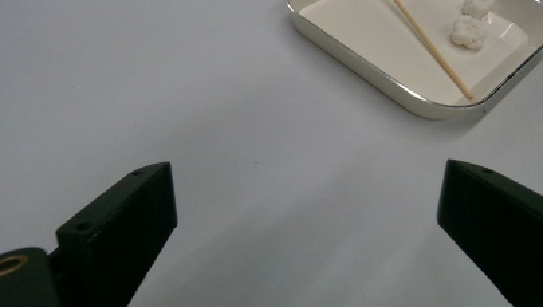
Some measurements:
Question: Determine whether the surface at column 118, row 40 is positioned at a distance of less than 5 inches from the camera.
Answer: no

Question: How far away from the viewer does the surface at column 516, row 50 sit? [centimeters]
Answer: 20.3 centimeters

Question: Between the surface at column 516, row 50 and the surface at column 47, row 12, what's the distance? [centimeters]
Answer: 34.5 centimeters

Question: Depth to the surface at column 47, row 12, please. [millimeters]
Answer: 222 millimeters

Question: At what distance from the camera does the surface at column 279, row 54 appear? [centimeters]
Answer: 20.0 centimeters

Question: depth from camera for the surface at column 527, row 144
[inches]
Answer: 6.4 inches

